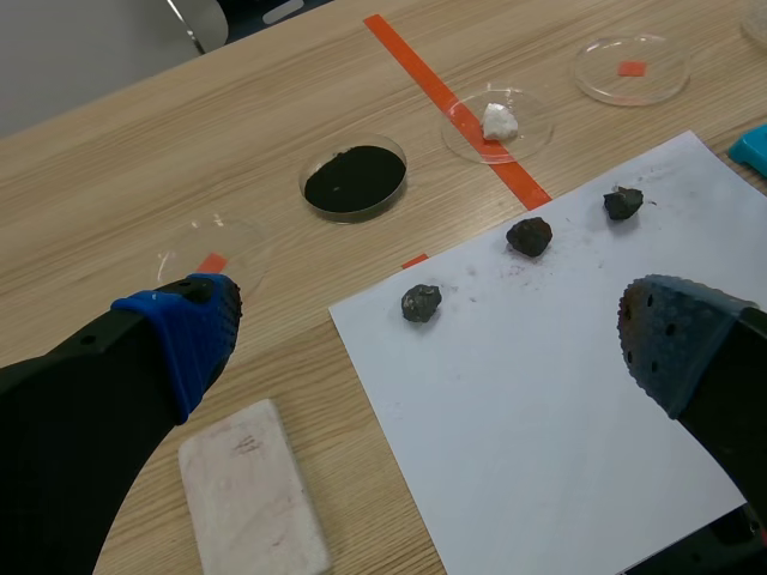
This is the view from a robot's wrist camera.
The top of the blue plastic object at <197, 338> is 0.208m above the work surface.
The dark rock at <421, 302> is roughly 0.024m across.
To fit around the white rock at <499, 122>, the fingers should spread 0.027m.
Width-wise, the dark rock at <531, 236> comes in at 0.025m.
